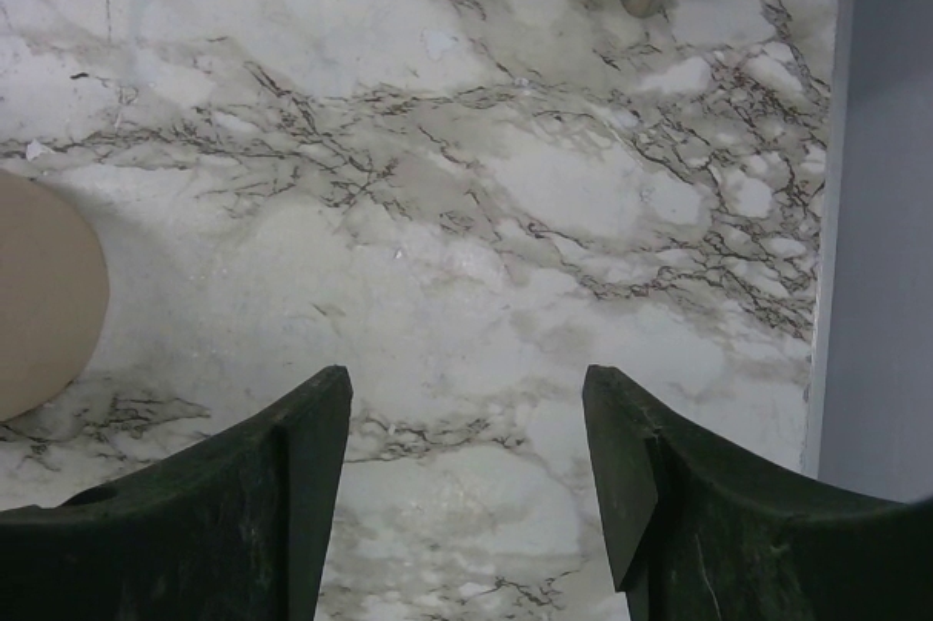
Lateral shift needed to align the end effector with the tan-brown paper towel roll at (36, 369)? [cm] 15.9 centimeters to the left
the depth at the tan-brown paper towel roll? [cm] around 21.7 centimeters
